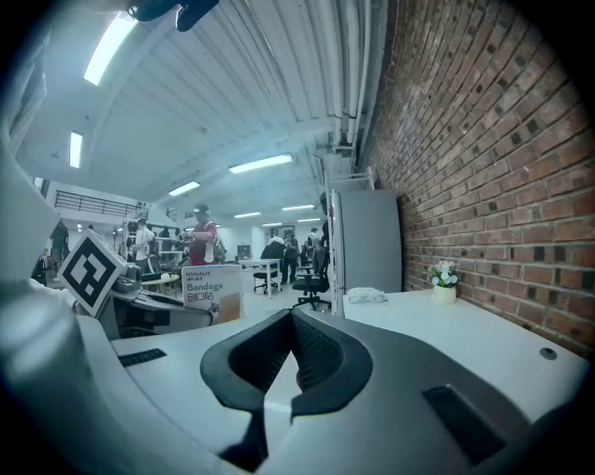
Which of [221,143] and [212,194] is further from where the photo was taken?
[212,194]

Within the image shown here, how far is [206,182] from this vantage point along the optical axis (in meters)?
3.031

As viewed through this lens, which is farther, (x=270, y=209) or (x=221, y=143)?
(x=270, y=209)

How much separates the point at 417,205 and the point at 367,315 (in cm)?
85.7

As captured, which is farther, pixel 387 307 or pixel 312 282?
pixel 312 282

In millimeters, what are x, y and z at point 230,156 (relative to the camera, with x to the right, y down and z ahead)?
(-1247, -1516, 2288)

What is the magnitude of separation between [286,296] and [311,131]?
9.525ft

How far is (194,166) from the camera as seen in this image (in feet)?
7.695

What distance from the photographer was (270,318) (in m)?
0.090

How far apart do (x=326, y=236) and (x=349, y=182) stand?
79.7 centimetres

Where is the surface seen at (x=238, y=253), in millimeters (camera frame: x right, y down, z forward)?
(-1725, 476, 3906)

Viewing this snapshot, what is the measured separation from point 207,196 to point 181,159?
1.769 m

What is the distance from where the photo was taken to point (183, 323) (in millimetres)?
132

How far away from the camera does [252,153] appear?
2318 millimetres

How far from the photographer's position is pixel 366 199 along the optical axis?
1098 millimetres

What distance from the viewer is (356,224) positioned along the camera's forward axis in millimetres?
1107

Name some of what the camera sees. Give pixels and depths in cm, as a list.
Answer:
- box [204,290]: 17.0 cm

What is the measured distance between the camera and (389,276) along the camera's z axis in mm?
1022
